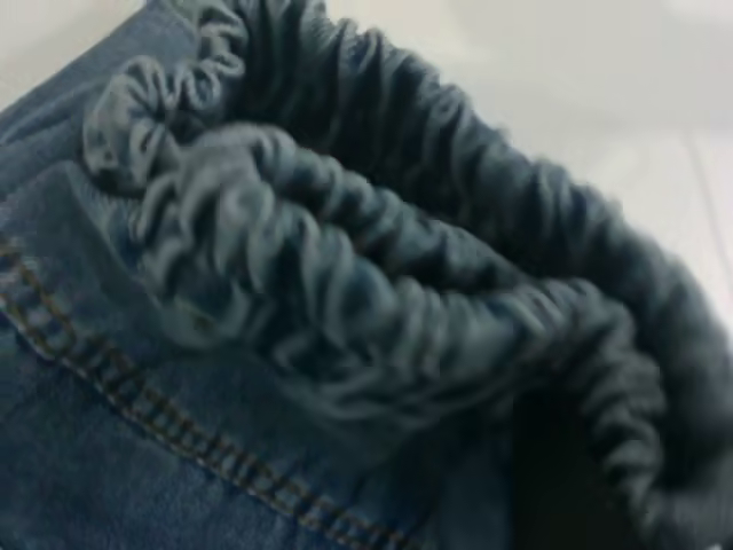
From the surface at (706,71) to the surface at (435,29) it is 15.6 cm.
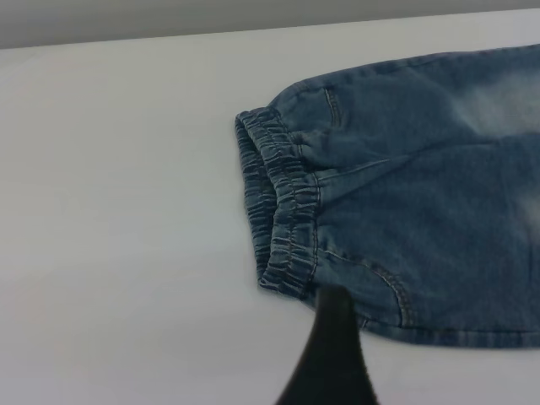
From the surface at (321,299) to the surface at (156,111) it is 28.2 cm.
